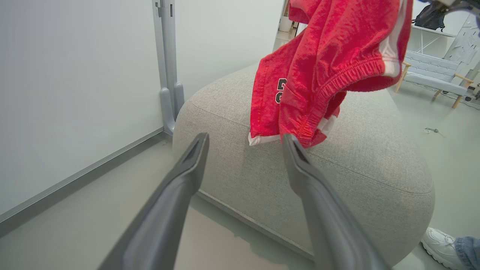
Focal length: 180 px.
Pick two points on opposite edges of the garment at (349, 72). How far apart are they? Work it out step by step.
Real size ≈ 16.8 cm
Edges: (258, 69), (399, 75)
Size in the image = sqrt((399 - 258)^2 + (75 - 69)^2) = 141 px
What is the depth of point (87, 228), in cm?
44.3
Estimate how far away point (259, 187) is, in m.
0.361
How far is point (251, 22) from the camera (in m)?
1.023
